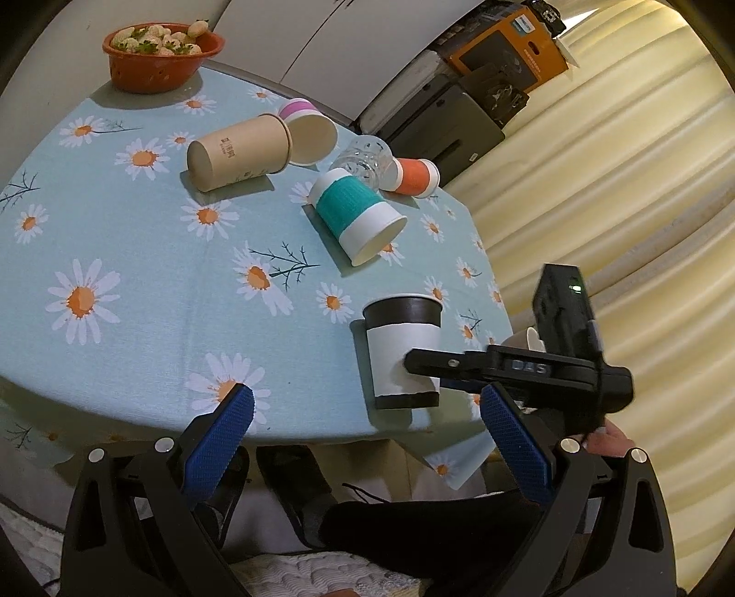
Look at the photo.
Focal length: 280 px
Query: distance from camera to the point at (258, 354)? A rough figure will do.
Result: 20 centimetres
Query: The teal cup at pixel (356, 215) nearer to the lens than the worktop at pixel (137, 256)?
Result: no
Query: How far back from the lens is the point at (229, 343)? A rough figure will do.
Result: 19 centimetres
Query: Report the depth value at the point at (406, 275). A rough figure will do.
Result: 36 centimetres
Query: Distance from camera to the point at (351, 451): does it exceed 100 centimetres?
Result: no
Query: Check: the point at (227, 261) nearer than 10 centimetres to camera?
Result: no
